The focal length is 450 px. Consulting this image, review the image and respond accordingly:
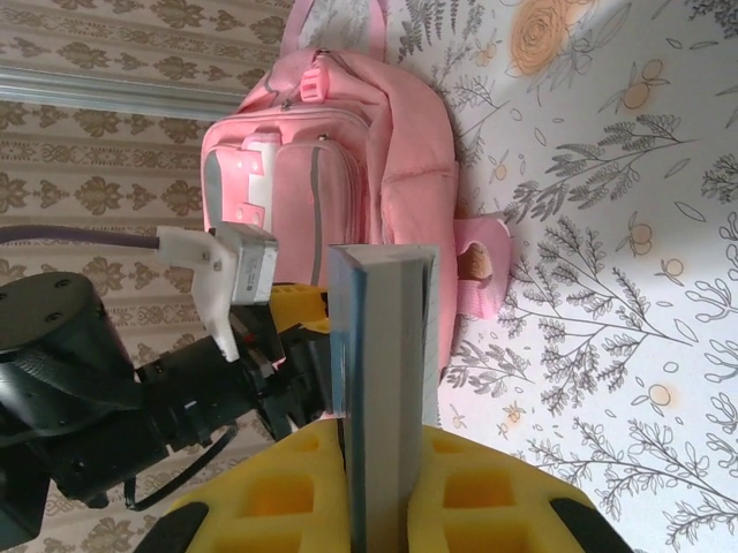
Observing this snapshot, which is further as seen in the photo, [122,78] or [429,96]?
[122,78]

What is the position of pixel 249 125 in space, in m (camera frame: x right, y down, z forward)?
(-0.135, -0.166, 0.493)

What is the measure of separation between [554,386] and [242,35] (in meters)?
0.69

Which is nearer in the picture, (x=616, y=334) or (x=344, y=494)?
(x=344, y=494)

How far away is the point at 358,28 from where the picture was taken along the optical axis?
0.46 m

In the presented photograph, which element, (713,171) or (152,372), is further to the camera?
(152,372)

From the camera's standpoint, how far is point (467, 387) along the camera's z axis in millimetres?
314

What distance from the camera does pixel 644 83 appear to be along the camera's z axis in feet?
0.62

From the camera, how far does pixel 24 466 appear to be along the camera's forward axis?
22.7cm

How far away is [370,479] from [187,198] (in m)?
0.85

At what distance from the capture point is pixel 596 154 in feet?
0.70

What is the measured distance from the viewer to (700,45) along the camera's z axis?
170mm

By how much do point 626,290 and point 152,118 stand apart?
0.86 m

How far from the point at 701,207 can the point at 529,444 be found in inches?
6.17

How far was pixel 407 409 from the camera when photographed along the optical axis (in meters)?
0.07

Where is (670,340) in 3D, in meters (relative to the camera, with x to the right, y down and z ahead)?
(0.124, 0.027, 0.185)

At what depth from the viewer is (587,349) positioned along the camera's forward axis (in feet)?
0.73
